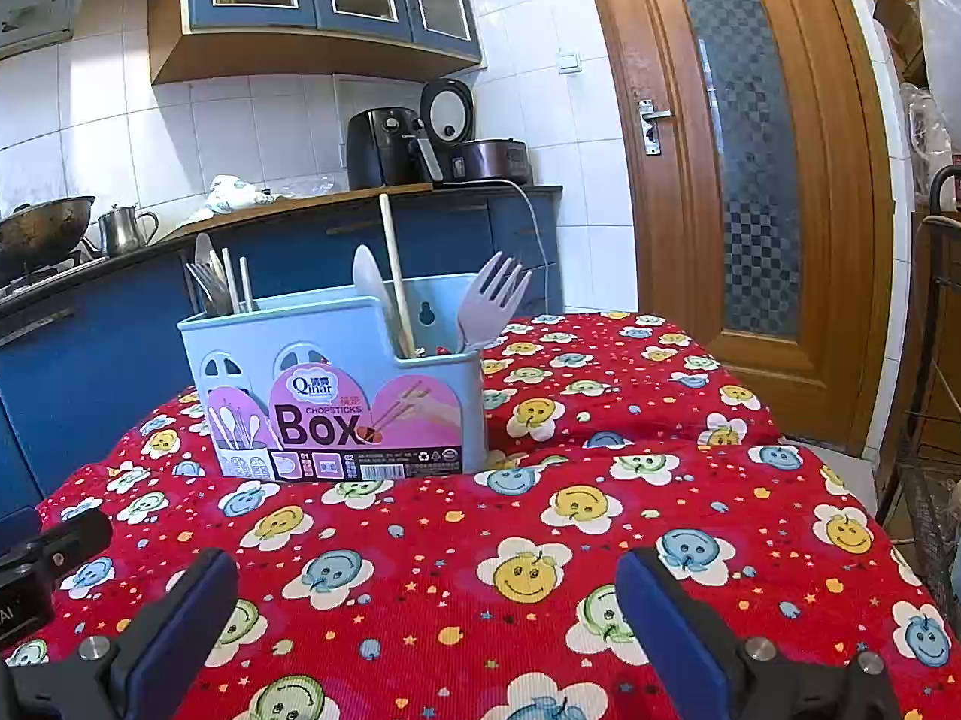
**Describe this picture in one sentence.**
A plastic holder with utensils in it stands on a red patterned cloth in a kitchen, with a gripper's jaws in the foreground.

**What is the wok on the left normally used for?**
Frying and cooking food

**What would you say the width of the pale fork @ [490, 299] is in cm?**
2.6

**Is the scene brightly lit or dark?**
Brightly lit

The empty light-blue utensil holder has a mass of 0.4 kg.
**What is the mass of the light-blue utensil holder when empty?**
The empty holder has a mass of 0.4 kg.

